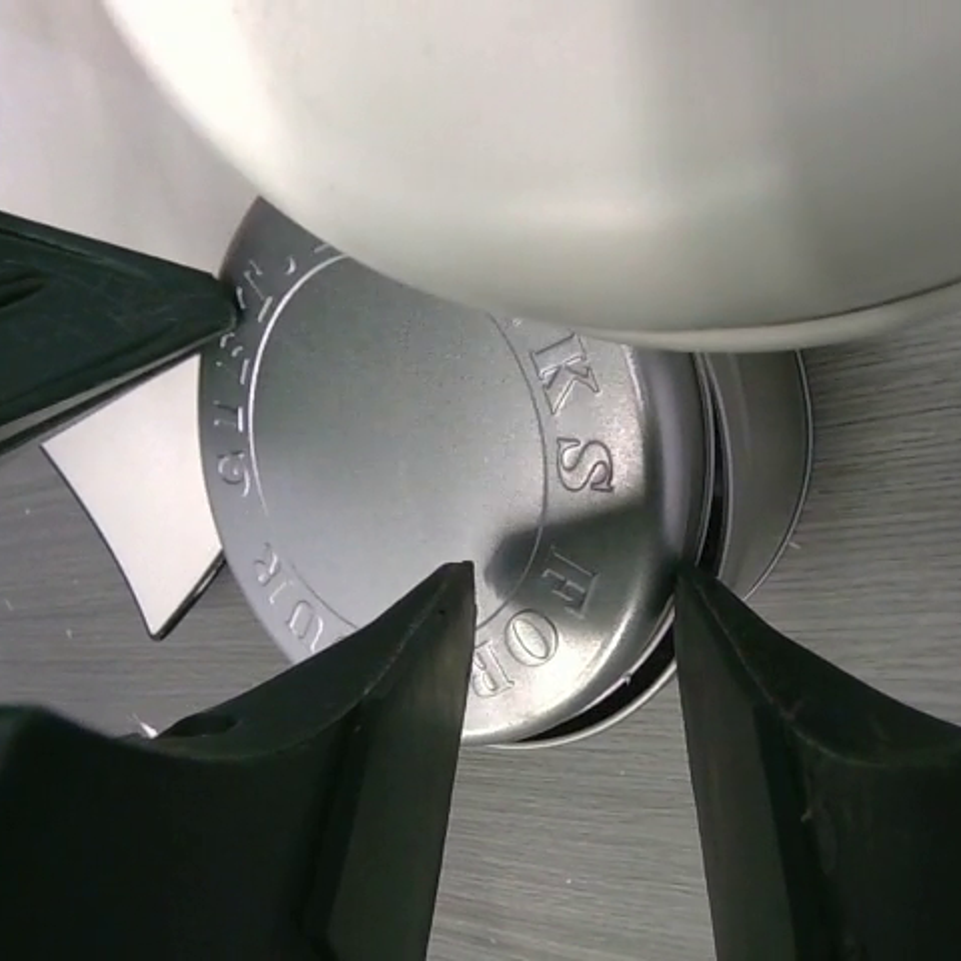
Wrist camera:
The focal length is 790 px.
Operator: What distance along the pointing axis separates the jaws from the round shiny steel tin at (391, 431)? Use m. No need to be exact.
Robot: 0.03
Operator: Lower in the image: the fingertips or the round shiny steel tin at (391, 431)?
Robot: the fingertips
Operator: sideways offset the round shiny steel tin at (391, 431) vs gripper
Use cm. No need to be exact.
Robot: left: 4
